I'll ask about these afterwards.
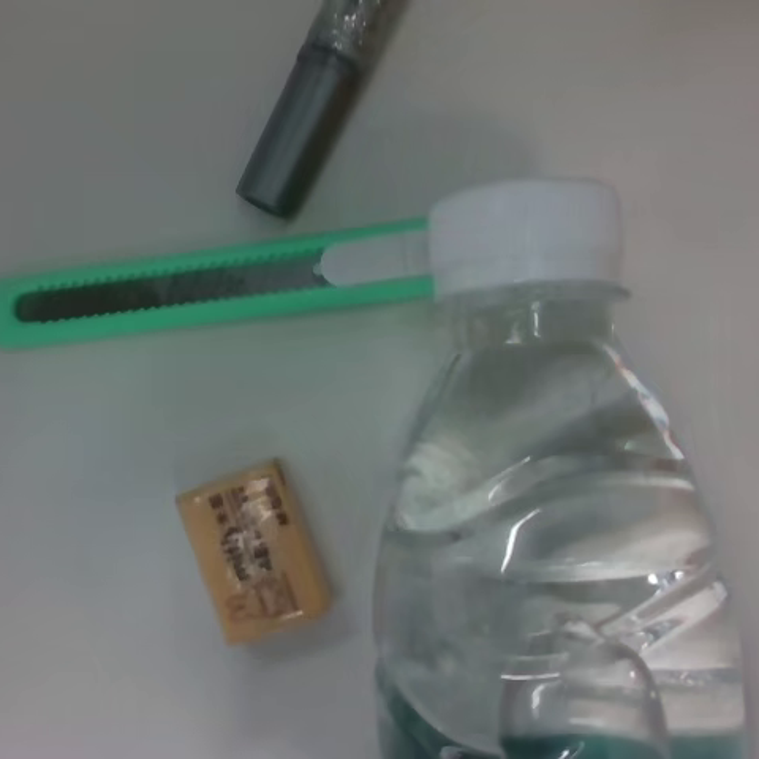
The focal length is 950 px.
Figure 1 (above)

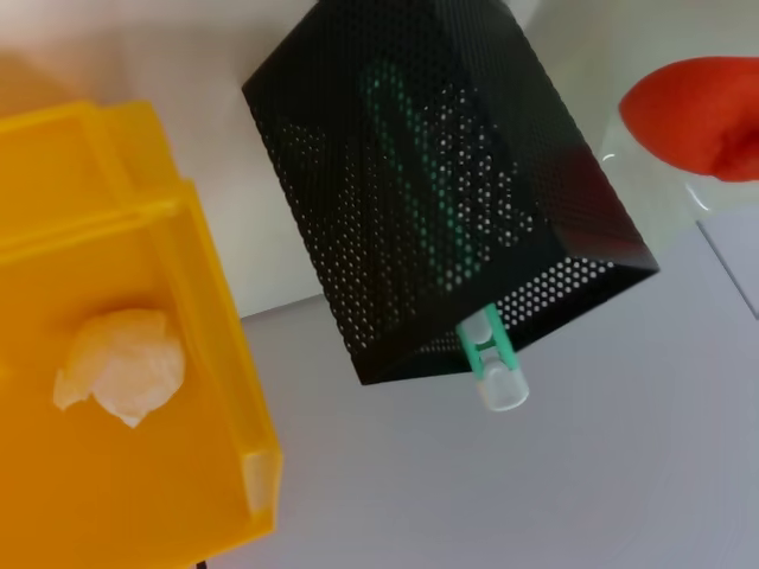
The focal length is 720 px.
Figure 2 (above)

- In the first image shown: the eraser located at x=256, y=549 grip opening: 2.3 centimeters
